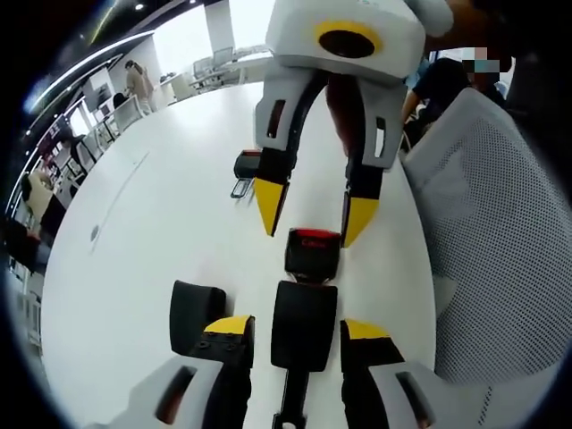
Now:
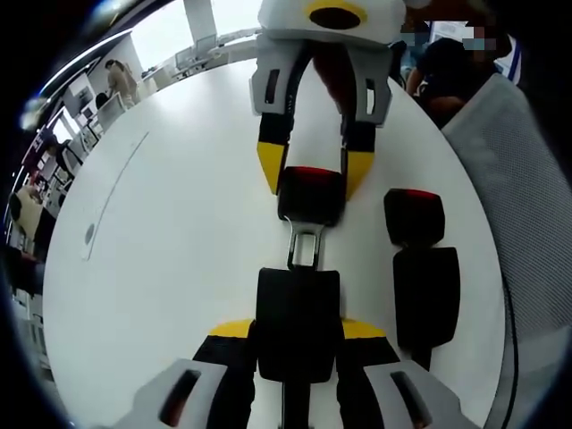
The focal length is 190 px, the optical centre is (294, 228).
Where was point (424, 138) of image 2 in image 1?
hidden
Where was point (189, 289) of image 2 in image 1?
[149, 279]
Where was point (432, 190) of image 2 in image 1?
hidden
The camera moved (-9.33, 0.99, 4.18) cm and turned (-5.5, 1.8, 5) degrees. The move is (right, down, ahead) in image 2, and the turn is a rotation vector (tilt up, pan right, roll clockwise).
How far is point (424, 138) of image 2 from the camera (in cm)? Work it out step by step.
Same point in image 1: hidden, so can't triangulate
Depth ≈ 21.2 cm
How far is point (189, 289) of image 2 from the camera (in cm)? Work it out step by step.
Same point in image 1: (149, 279)
Lens distortion: too large to triangulate
Depth ≈ 14.2 cm
